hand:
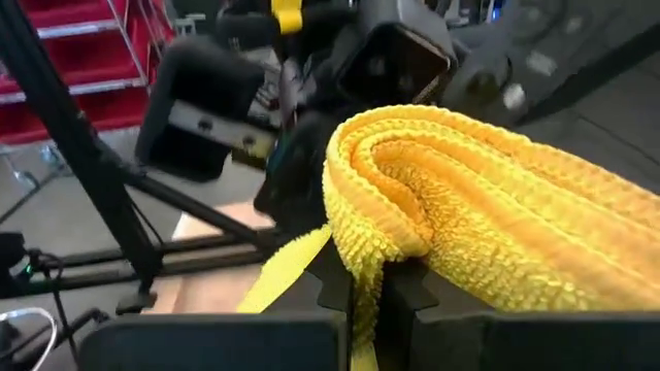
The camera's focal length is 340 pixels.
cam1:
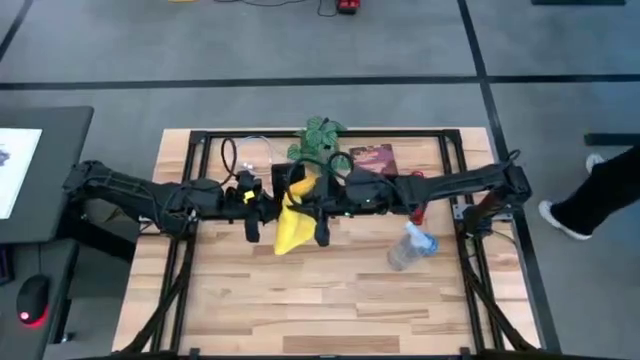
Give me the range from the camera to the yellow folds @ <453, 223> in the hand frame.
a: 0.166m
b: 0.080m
b: 0.080m
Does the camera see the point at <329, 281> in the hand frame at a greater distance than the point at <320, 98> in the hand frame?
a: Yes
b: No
b: No
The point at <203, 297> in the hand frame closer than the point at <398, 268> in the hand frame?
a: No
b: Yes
a: No
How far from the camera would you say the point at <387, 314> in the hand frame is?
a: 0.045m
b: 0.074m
b: 0.074m
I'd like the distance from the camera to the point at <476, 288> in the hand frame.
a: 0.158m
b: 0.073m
b: 0.073m
